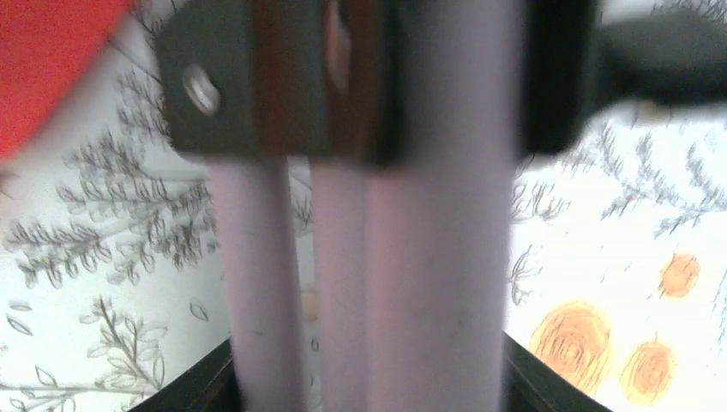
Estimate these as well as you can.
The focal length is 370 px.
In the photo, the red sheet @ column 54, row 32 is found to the left of the gripper.
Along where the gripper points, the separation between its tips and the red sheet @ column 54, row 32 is 1.6 cm.
